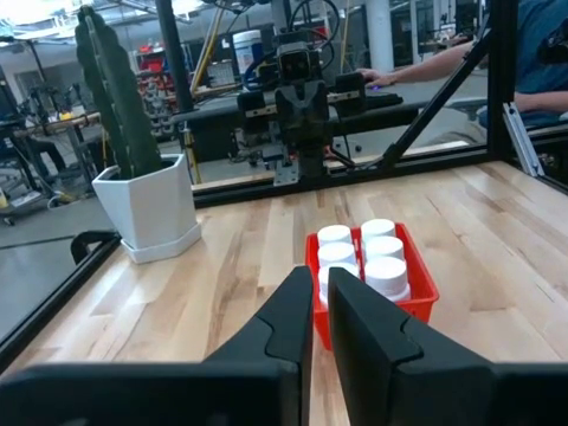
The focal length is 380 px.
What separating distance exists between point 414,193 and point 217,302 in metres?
0.315

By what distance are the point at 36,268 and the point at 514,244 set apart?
2.653 meters

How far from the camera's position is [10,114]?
3.422m

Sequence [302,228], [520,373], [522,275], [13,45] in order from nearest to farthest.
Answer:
[520,373] < [522,275] < [302,228] < [13,45]

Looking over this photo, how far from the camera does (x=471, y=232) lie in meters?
0.432

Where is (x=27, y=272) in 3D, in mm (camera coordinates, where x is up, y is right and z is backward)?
(-365, -1565, -2320)

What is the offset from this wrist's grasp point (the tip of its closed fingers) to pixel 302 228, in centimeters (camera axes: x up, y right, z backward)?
(-0.2, 1.4, -41.0)

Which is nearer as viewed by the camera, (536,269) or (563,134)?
(536,269)

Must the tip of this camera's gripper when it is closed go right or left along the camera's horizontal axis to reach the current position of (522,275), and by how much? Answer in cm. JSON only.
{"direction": "right", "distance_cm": 20.9}

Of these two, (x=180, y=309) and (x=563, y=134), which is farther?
(x=563, y=134)

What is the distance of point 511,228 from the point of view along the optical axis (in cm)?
42.2

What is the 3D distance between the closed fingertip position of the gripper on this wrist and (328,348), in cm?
23.9

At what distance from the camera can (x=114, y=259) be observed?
549 millimetres

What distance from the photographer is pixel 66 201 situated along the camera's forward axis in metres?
3.444

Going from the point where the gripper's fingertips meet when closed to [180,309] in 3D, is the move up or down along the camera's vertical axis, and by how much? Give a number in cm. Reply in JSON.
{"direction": "down", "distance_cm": 8.4}

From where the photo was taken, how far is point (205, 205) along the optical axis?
2.165 feet

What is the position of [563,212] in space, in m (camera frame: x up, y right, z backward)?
(0.001, 0.319, -0.432)

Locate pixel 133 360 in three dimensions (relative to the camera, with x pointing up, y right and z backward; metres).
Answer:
(-0.139, -0.143, -0.359)

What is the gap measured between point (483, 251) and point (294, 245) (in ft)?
0.706

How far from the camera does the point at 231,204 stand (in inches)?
25.38

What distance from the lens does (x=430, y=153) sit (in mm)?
675

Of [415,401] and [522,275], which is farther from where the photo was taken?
[522,275]

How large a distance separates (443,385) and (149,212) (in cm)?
57.3

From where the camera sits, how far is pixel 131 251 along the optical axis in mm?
554

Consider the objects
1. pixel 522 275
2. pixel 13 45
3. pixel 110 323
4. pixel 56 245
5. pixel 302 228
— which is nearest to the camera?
pixel 522 275

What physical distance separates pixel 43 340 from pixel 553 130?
88.4cm

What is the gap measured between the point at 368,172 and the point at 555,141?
35.8cm
